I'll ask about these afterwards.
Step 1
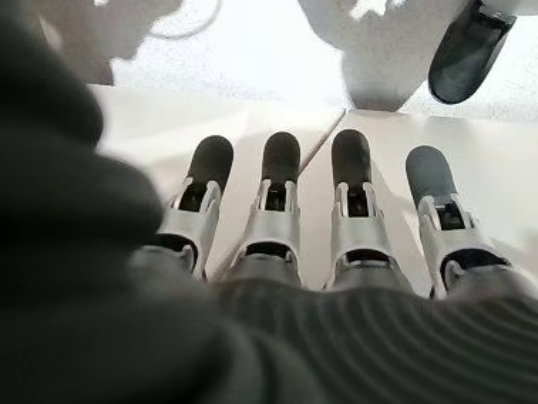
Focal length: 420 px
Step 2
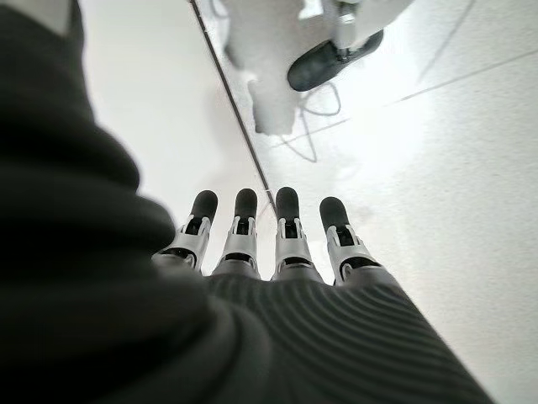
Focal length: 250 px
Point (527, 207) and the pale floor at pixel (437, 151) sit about 18 cm from each other.
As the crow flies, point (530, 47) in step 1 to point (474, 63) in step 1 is 7 cm.
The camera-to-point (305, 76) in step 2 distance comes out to 45 cm.
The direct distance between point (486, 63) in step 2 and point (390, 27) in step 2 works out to 17 cm.
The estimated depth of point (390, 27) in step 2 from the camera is 42 cm.
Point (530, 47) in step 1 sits 44 cm from the camera.
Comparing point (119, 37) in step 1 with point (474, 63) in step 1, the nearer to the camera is point (474, 63) in step 1.
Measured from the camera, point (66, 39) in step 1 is 57 cm away.
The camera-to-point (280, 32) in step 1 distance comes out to 50 cm.
